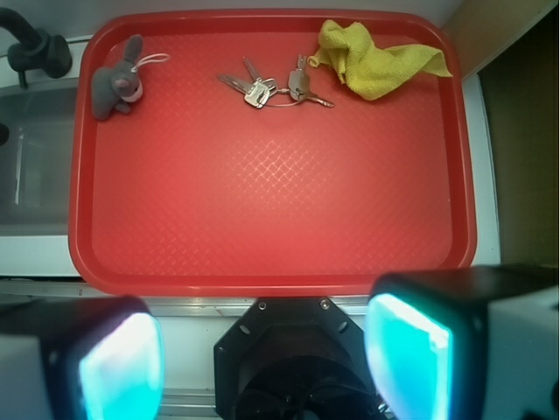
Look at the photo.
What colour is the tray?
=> Red
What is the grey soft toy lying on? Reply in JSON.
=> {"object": "grey soft toy", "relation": "on", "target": "tray"}
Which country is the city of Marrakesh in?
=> Morocco
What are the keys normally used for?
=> Opening and closing locks
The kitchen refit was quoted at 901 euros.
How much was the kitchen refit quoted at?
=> The kitchen refit was quoted at 901 euros.
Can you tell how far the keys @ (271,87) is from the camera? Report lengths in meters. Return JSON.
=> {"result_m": 0.30}
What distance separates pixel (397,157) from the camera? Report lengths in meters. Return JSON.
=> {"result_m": 0.30}
